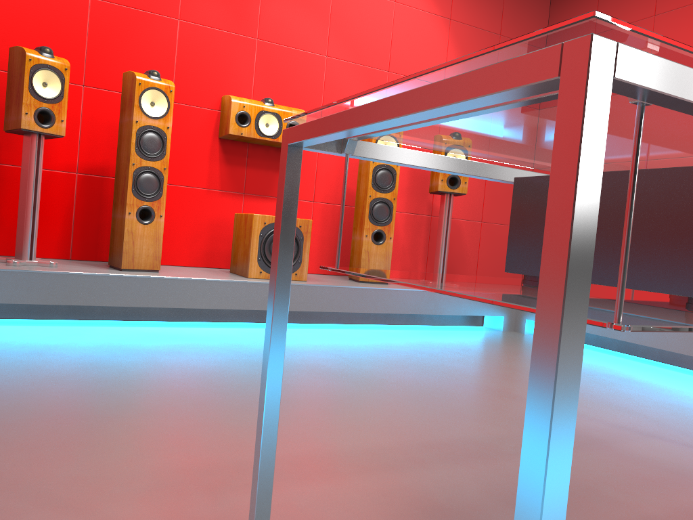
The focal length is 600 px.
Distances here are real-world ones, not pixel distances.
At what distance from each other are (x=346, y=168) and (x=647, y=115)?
411mm

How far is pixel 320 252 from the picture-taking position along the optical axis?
4207 millimetres

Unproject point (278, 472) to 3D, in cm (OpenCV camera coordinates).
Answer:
(-15, 47, 132)

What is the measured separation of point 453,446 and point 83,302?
1.94 metres

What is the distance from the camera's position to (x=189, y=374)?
82.8 inches

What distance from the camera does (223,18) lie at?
3.77m

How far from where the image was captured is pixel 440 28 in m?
4.53

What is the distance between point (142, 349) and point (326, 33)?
2626 mm

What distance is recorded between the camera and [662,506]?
1323 mm

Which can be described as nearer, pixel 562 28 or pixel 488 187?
pixel 562 28

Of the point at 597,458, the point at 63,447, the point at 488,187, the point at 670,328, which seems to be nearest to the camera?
the point at 670,328

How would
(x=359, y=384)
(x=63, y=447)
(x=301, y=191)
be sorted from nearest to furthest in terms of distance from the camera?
(x=63, y=447) < (x=359, y=384) < (x=301, y=191)

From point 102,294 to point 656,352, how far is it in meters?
2.94

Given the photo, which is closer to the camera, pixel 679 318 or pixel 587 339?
pixel 679 318

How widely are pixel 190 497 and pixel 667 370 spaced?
8.95 feet

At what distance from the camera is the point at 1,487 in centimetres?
113

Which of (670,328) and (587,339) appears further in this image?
(587,339)

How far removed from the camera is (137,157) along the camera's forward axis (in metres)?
3.06

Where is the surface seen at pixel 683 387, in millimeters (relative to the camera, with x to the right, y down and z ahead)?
(1501, 568, 2670)

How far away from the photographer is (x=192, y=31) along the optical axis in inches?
145

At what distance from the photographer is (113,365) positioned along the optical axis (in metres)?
2.13

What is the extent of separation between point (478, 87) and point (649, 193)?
0.32 meters

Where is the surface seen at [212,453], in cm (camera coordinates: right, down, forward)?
(-31, 45, 139)
